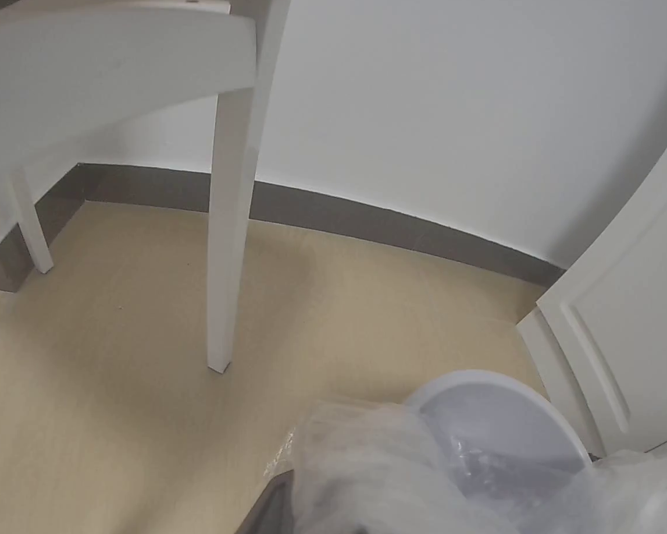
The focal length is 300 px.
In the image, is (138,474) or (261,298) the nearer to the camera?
(138,474)

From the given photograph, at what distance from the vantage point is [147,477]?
24.6 centimetres

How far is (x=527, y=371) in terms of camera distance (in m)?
0.598

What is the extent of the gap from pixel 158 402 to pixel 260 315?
8.30 inches

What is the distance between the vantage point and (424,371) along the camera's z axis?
1.649 feet

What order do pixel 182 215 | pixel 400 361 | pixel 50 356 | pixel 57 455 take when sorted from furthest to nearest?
pixel 182 215
pixel 400 361
pixel 50 356
pixel 57 455

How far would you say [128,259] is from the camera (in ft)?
1.538

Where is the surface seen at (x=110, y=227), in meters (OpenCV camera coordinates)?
(-0.442, -0.096, 0.511)

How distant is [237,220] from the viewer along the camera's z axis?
22.8cm

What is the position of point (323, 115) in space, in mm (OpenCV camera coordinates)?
(-15, -282, 542)

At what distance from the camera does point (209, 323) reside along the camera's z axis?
316 mm

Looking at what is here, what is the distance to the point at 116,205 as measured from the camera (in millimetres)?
562

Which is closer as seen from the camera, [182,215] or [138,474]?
[138,474]

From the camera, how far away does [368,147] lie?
0.594m

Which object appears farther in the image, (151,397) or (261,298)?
(261,298)

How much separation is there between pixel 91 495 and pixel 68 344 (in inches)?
8.61

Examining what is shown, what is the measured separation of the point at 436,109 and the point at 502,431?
0.556 meters

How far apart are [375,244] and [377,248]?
0.018 meters

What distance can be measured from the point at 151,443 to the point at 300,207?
0.533 m

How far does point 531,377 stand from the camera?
23.28 inches

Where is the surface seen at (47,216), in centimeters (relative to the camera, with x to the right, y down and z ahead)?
(-51.7, -11.9, 41.1)

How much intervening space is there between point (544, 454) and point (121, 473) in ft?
1.434

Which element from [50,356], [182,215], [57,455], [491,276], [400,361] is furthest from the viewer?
[491,276]
